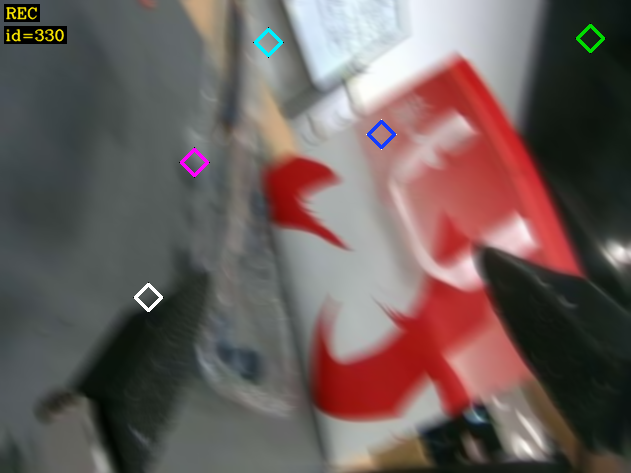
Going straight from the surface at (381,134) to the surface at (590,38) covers 347.0cm.
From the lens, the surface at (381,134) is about 39.6cm away.
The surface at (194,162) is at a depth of 25.0cm.
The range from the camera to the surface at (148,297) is 15.5cm.
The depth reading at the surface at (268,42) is 296.8cm.
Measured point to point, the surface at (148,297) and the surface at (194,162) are 11.7cm apart.
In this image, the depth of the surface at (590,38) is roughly 267.8cm.
